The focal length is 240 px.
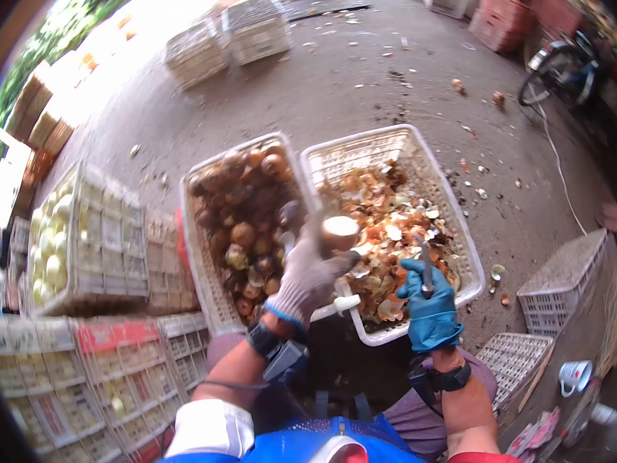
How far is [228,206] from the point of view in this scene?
0.69 meters

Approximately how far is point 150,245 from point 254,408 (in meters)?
0.54

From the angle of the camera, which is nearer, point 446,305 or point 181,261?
point 446,305

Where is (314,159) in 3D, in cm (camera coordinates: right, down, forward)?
(1.4, -20.4, 65.4)

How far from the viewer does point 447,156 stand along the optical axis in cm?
87.3

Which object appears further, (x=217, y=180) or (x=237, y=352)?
(x=217, y=180)

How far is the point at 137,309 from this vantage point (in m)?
0.50

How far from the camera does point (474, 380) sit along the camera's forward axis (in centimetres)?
23.1

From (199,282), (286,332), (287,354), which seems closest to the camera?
(287,354)

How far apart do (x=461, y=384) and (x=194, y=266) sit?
0.63 meters

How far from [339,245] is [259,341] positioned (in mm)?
175

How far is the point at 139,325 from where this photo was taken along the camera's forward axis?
1.556 ft

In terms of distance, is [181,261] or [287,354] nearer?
[287,354]

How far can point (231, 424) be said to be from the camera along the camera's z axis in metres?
0.21

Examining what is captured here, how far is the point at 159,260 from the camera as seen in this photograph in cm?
64.3

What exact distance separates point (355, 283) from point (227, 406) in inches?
14.90

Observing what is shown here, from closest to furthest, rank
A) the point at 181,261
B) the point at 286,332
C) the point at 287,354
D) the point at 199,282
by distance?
the point at 287,354 < the point at 286,332 < the point at 199,282 < the point at 181,261

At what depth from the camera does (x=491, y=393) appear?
0.787 ft

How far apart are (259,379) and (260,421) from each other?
21.1cm

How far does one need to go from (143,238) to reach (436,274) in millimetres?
739

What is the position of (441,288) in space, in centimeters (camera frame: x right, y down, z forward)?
(18.3, 7.9, 28.4)

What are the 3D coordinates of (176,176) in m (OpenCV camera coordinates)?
(-0.622, -0.258, 0.965)

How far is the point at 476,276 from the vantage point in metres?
0.48
